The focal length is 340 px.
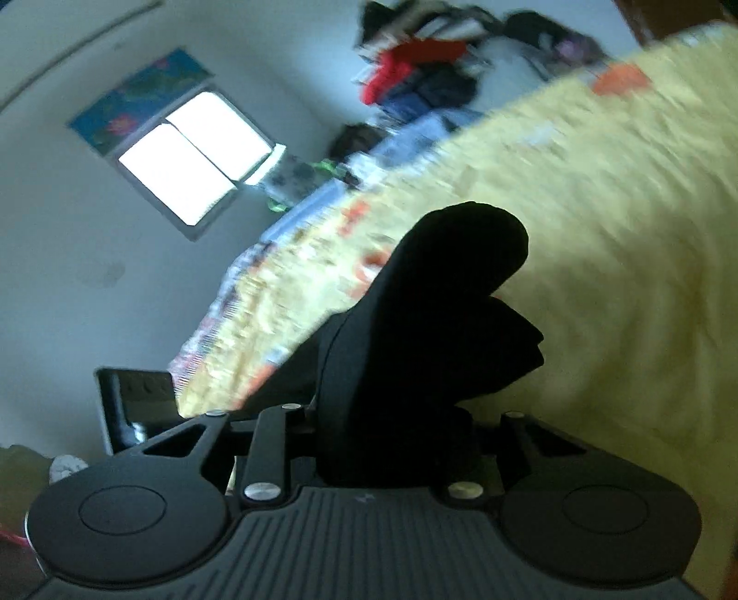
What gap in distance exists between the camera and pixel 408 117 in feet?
5.316

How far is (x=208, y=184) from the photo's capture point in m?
2.361

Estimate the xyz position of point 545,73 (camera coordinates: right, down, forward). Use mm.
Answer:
(937, -1229, 1305)

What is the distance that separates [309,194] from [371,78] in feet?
3.189

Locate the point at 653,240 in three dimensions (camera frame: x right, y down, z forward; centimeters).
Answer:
(18.4, -4.5, 16.1)

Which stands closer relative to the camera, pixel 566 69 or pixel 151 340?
pixel 566 69

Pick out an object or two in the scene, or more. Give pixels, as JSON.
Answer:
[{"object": "bright window", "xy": [194, 162]}, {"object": "pants", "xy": [429, 333]}]

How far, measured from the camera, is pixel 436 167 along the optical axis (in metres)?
0.566

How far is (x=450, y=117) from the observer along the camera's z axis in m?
0.887

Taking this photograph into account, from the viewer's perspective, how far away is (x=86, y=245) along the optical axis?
1.802 metres

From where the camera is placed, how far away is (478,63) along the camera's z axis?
1470 millimetres

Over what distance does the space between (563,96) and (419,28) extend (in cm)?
172.1

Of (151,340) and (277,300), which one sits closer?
(277,300)

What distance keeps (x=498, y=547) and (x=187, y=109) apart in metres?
3.218

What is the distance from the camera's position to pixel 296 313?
58.3cm

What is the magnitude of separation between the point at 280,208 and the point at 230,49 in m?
1.862

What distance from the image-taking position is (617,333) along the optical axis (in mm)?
152

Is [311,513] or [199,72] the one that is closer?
[311,513]
